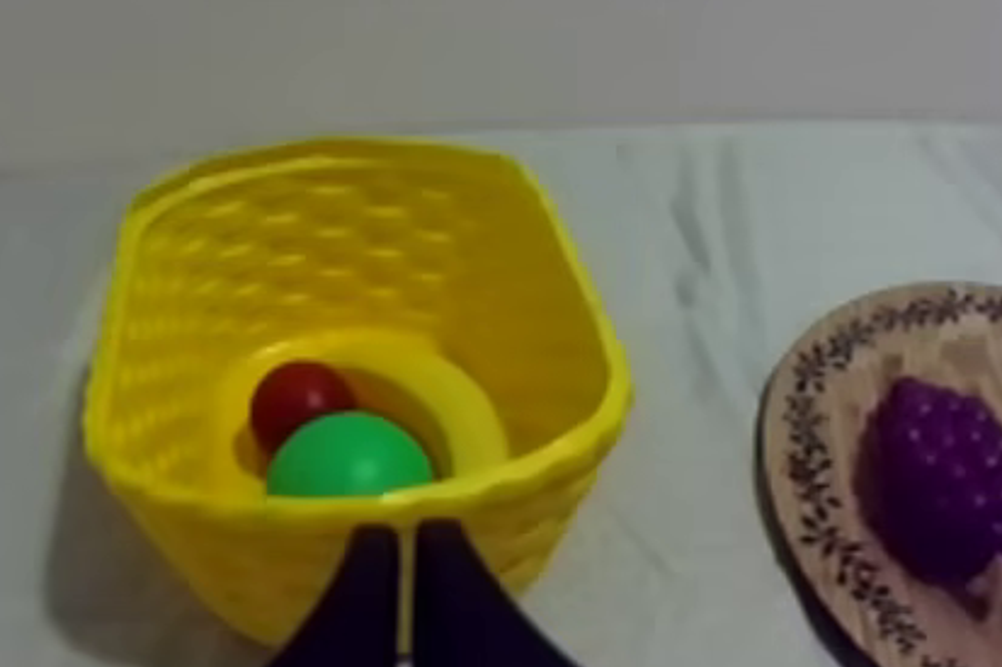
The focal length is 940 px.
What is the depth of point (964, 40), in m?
0.640
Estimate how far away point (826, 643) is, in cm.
33.4
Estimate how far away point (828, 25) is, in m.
0.645
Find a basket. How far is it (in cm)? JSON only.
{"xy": [369, 255], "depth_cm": 47.8}
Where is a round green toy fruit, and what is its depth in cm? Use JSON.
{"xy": [353, 457], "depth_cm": 35.3}
